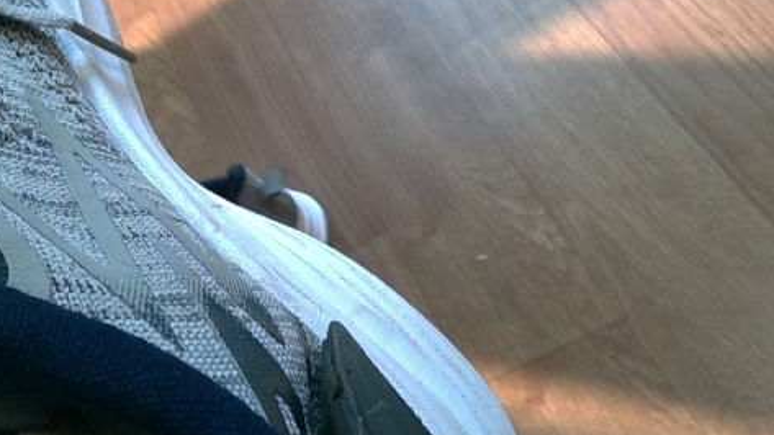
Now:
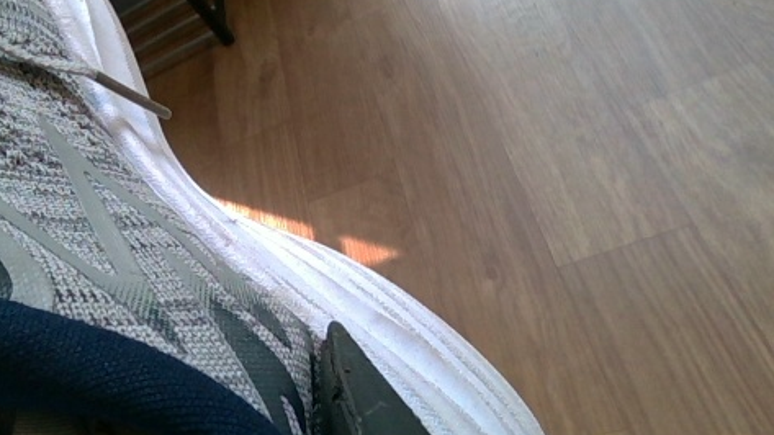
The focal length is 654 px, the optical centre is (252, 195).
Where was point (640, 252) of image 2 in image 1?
[475, 169]
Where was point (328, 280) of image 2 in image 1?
moved
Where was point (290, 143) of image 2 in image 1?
hidden
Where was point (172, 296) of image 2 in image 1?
moved
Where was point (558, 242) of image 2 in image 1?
[394, 170]
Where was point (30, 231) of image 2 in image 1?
moved
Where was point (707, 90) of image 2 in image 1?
out of view
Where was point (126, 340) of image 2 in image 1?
on the gripper
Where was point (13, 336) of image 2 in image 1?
on the gripper
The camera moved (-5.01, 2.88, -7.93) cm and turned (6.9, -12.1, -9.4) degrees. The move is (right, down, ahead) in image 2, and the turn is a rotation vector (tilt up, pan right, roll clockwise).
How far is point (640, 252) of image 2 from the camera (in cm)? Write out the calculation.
In image 1: (475, 169)
Lens distortion: small
Without the rotation = (475, 169) rotated by (-6.9, 12.1, 9.4) degrees = (640, 302)
Disparity in y = 302 - 252 = 50 px
Pixels from centre = 302 - 195 = 107 px
Depth = (focal length * move down - pixels from centre * move ahead) / disparity = (654 * 2.88 - 107 * (-7.93)) / 50 = (1883.52 - (-848.51)) / 50 = 2732.03 / 50 = 54.6 cm
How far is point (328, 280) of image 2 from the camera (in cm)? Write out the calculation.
In image 1: it moved, so can't triangulate
Estimated depth ~ 13.3 cm
